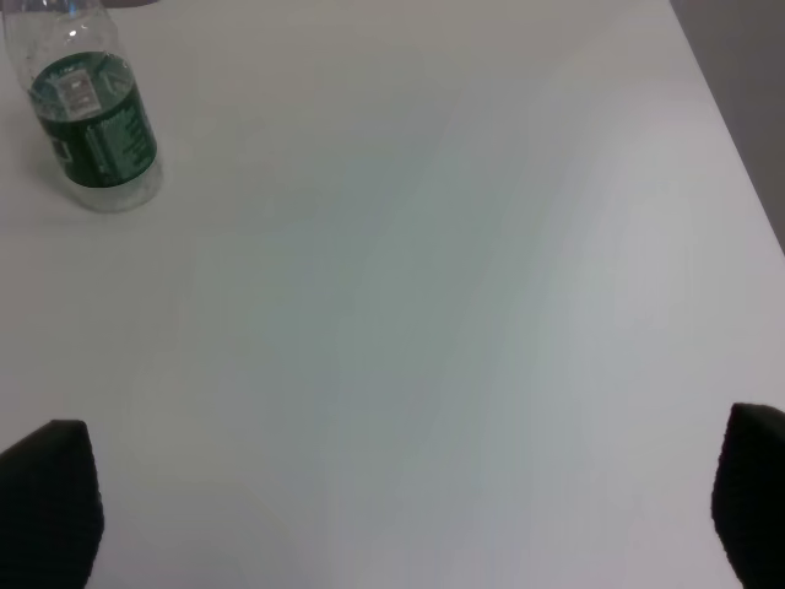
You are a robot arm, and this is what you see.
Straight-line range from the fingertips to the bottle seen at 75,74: 32.3 centimetres.
